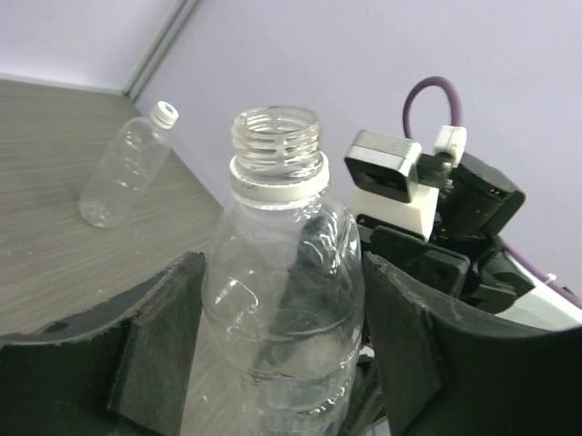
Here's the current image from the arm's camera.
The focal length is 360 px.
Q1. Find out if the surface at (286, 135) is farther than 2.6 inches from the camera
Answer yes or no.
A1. yes

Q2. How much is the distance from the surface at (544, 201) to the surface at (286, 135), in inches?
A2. 26.3 inches

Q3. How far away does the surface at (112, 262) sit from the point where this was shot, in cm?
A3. 49.7 centimeters

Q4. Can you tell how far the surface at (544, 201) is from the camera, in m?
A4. 0.619 meters

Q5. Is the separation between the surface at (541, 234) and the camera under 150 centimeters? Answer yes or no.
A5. yes

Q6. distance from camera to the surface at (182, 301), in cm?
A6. 11.3 centimeters

